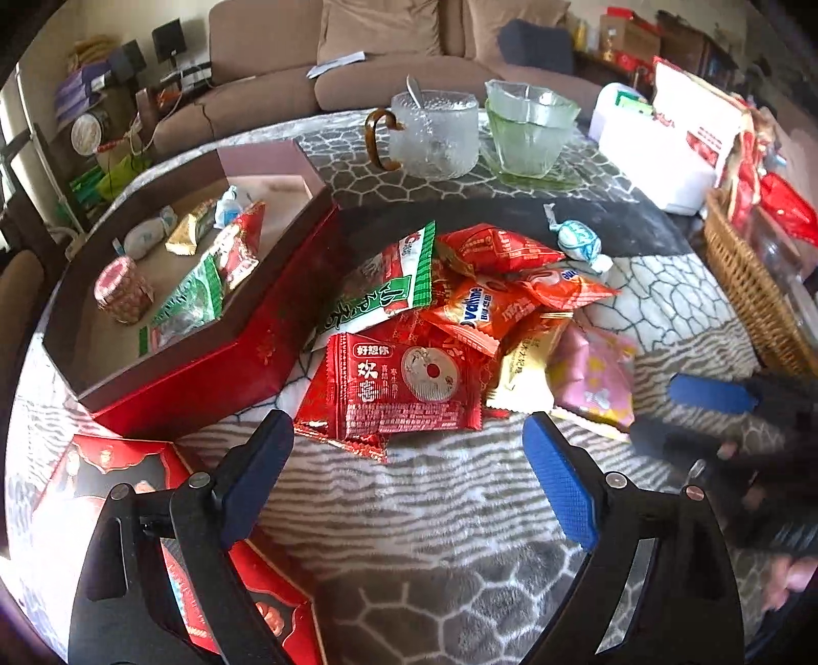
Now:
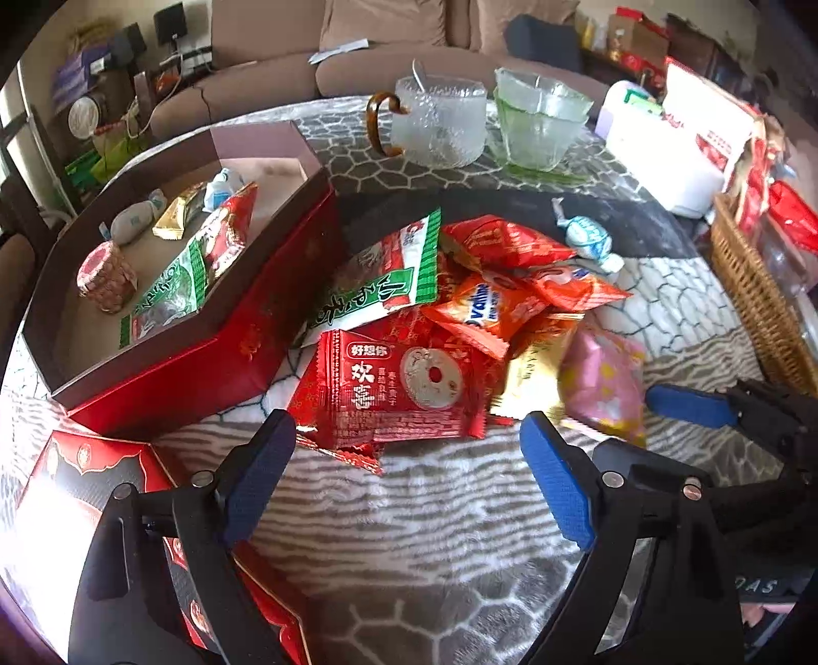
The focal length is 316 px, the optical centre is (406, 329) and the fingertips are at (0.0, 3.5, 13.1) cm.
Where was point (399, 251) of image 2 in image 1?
[398, 261]
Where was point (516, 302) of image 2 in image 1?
[508, 303]
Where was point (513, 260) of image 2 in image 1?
[504, 265]
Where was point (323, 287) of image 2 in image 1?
[331, 295]
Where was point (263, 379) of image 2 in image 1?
[277, 381]
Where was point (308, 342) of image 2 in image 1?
[318, 346]
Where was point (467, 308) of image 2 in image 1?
[461, 310]
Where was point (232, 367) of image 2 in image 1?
[249, 370]
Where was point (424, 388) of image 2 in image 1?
[423, 383]
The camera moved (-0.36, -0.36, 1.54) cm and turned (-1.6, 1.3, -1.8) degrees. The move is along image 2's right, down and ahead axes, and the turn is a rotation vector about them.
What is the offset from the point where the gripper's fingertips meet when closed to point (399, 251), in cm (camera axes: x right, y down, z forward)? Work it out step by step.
Same point in image 1: (398, 261)
Lens distortion: small
With the camera's turn undone = (398, 261) rotated by (1.6, -1.3, 1.8) degrees = (393, 251)
Parallax in x = 393 - 399 = -6 px, too small to triangulate
Depth by eye ≈ 15.7 cm
Right of the camera = (x - centre x) * depth / focal length = (399 - 406) * 15.7 / 316 = -0.3 cm
Down from the camera = (y - centre y) * depth / focal length = (251 - 329) * 15.7 / 316 = -3.9 cm
Offset = (right, down, depth) - fingertips = (-0.3, -3.9, 15.7) - (0.0, 3.5, 13.1) = (-0.3, -7.4, 2.6) cm
If I closed now, would that point be between the fingertips? no
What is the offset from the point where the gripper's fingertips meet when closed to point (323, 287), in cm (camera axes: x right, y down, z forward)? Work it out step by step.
Same point in image 1: (331, 295)
Lens distortion: small
With the camera's turn undone = (331, 295) rotated by (1.6, -1.3, 1.8) degrees = (324, 283)
Parallax in y = 283 - 287 = -4 px, too small to triangulate
Depth by eye ≈ 18.3 cm
Right of the camera ≈ -5.0 cm
Down from the camera ≈ -2.5 cm
Offset = (right, down, depth) - fingertips = (-5.0, -2.5, 18.3) - (0.0, 3.5, 13.1) = (-5.0, -6.0, 5.2) cm
If I closed now, would that point be between the fingertips? no
